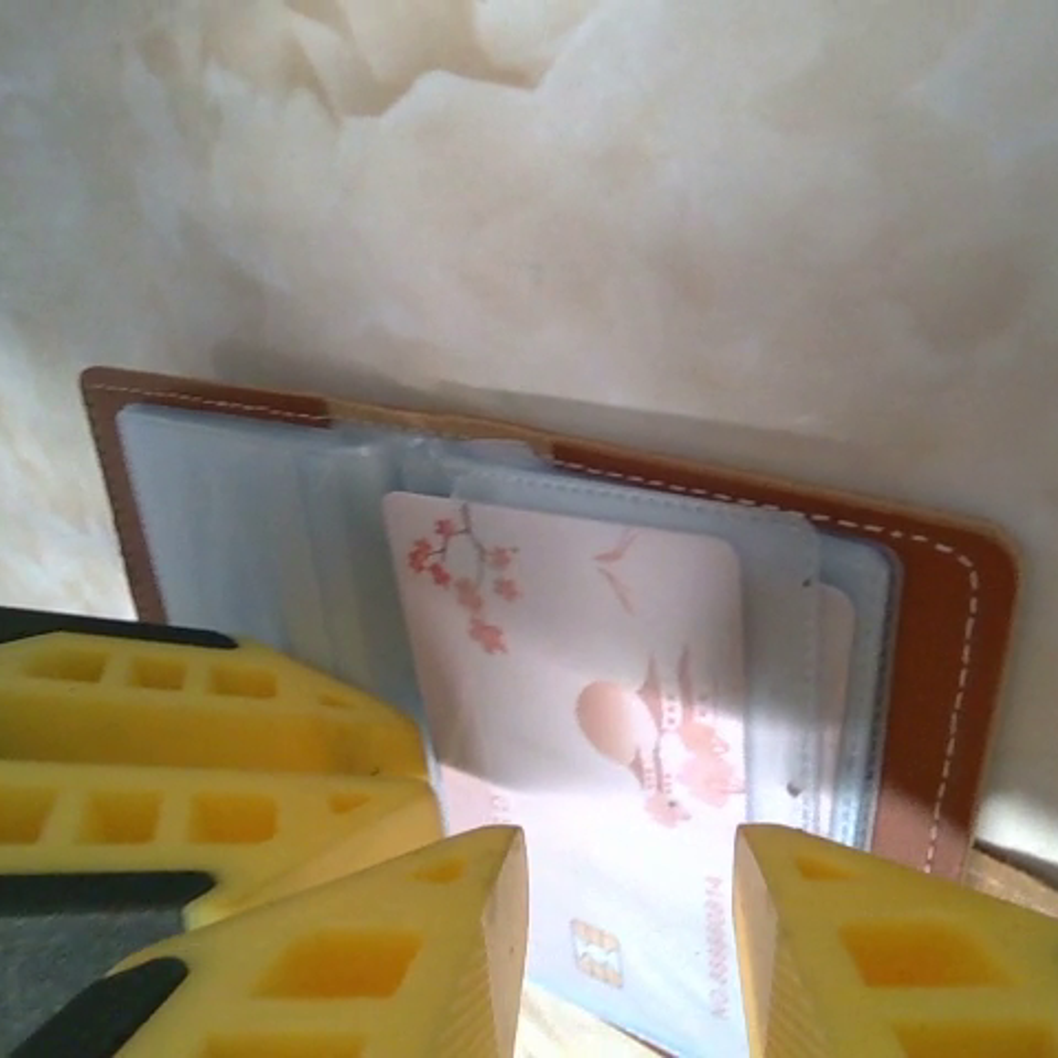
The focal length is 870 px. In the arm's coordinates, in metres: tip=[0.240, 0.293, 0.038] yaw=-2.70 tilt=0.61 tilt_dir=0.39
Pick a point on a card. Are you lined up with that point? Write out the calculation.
Card: pixel (605, 662)
Where the gripper would land, going straight down: (721, 768)
Error right in the picture ≈ -0.016 m
Error up in the picture ≈ 0.010 m
Picture right, in the arm's axes = (cos(yaw), sin(yaw)) = (cos(-2.70), sin(-2.70)) = (-0.904, -0.427)
Picture up, in the arm's axes = (-sin(yaw), cos(yaw)) = (0.427, -0.904)
Move = error right × picture right + error up × picture up = -0.016 × (-0.904, -0.427) + 0.010 × (0.427, -0.904) = (0.019, -0.002) m
New position = tip + move = (0.240, 0.293) + (0.019, -0.002) = (0.259, 0.291) m
Length of the move = √(0.019² + (-0.002)²) = 0.019 m
Lined up (within 0.02 m)? 0.019 < 0.02, so yes
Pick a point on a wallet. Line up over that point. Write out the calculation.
Wallet: pixel (946, 662)
Where the gripper would land, going straight down: (721, 768)
Error right in the picture ≈ 0.023 m
Error up in the picture ≈ 0.021 m
Picture right, in the arm's axes = (cos(yaw), sin(yaw)) = (cos(-2.70), sin(-2.70)) = (-0.904, -0.427)
Picture up, in the arm's axes = (-sin(yaw), cos(yaw)) = (0.427, -0.904)
Move = error right × picture right + error up × picture up = 0.023 × (-0.904, -0.427) + 0.021 × (0.427, -0.904) = (-0.012, -0.029) m
New position = tip + move = (0.240, 0.293) + (-0.012, -0.029) = (0.228, 0.264) m
Length of the move = √((-0.012)² + (-0.029)²) = 0.031 m
Already lined up (within 0.02 m)? 0.031 ≥ 0.02, so no
